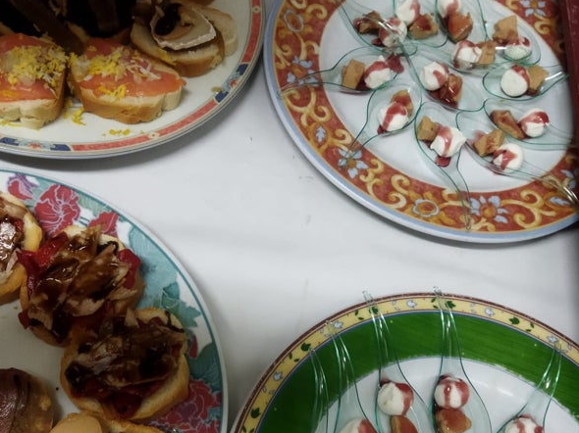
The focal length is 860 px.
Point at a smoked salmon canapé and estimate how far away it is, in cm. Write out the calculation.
Position in the image: (123, 82)
Endpoints: (70, 67), (180, 99)
Size in pixels = √((180 − 70)² + (99 − 67)²) = 115 px
True size ≈ 7.6 cm
Depth = focal length × true size ÷ size in pixels = 860 × 7.6 ÷ 115 = 56.8 cm
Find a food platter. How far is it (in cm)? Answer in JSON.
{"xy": [399, 157], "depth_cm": 61.5}
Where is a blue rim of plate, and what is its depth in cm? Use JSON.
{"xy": [322, 129], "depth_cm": 60.0}
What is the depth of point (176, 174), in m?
0.590
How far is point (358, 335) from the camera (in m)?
0.532
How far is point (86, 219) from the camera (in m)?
0.541
